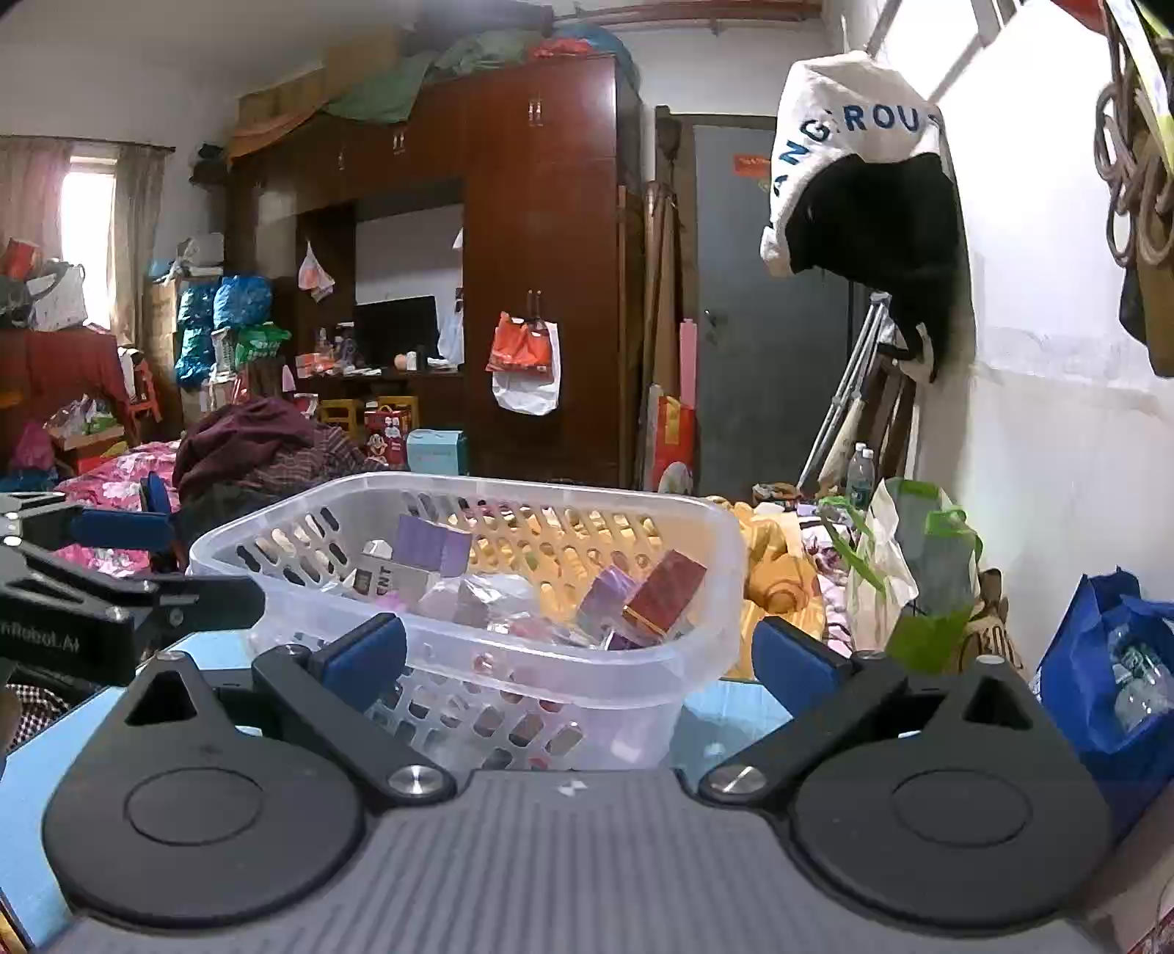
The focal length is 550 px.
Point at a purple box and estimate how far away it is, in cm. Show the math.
Pixel: (438, 548)
Opposite edges: (395, 536), (468, 558)
Apparent size = sqrt((468 - 395)^2 + (558 - 536)^2) = 76 px
Physical size: about 5.0 cm
Distance from the camera = focal length * physical size / apparent size = 550 * 5.0 / 76 = 36.2 cm
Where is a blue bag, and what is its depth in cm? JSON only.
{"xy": [242, 296], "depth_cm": 260.9}
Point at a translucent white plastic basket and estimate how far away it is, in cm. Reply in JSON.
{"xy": [585, 531], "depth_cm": 35.7}
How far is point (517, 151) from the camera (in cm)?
223.3
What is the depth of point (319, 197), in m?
2.589
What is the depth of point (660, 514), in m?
0.339
